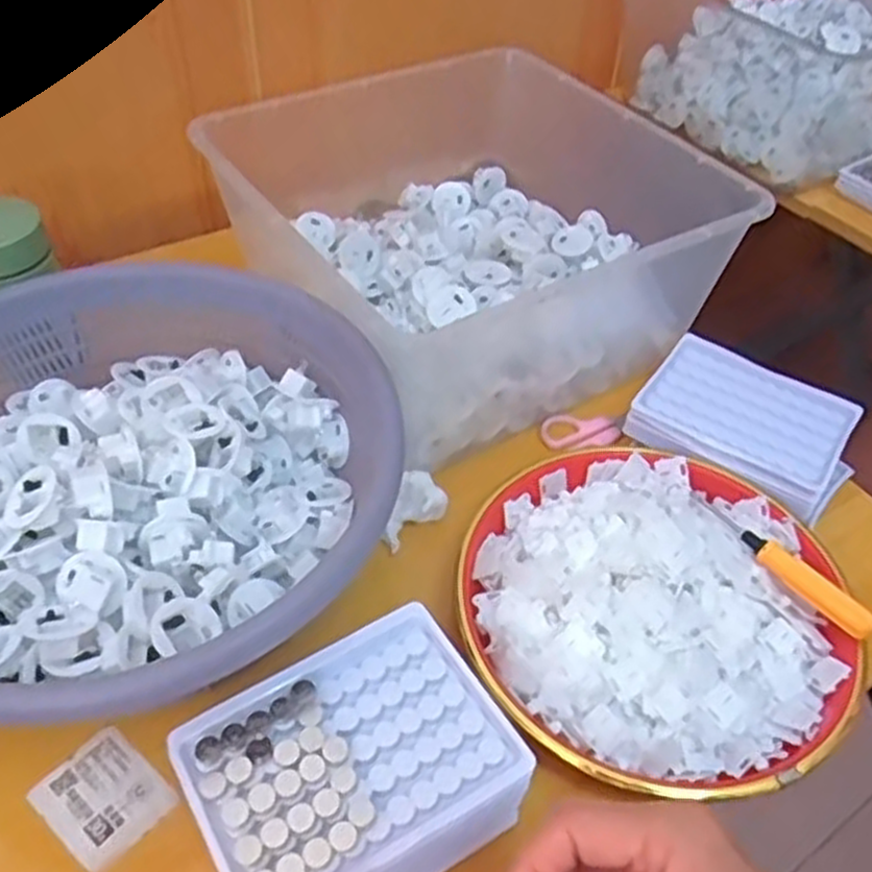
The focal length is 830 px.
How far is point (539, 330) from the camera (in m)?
0.565
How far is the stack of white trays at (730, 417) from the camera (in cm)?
57.2
